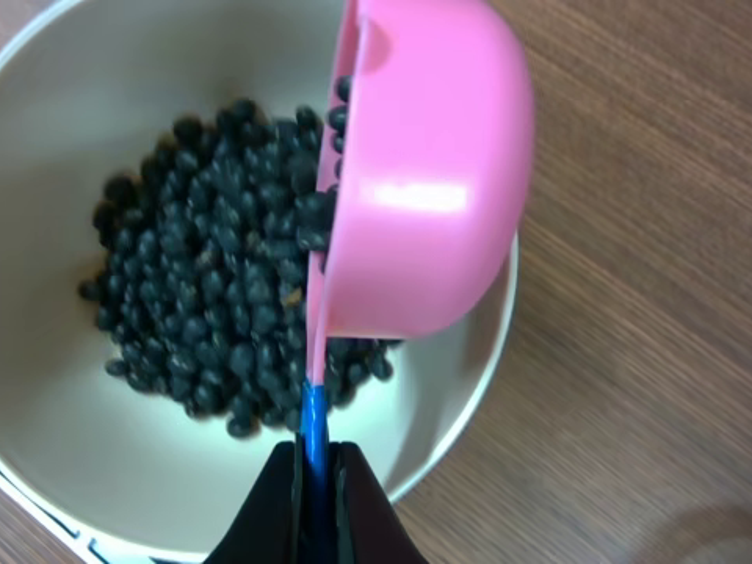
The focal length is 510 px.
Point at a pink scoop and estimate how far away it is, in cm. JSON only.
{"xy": [437, 159], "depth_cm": 7.6}
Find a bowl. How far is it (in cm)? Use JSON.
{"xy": [116, 63], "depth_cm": 16.9}
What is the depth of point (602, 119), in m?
0.228
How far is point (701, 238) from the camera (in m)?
0.221
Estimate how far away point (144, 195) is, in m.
0.198
